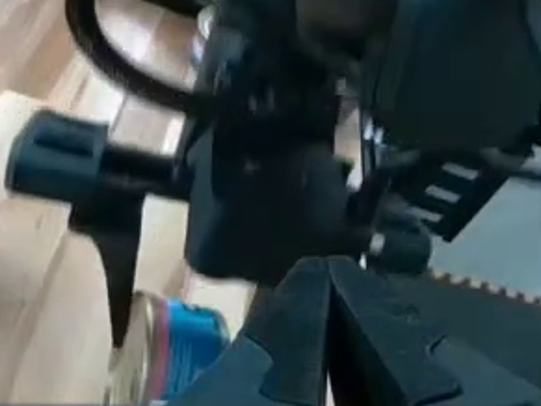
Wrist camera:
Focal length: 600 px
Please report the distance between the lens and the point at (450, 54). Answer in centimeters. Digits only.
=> 16.0
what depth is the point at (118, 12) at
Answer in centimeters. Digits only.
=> 60.1
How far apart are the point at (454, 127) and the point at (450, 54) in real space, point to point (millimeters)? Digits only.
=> 23
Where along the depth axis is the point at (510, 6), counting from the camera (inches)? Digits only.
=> 6.4
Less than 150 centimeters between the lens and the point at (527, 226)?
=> nope
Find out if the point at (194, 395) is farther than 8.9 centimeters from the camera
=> nope
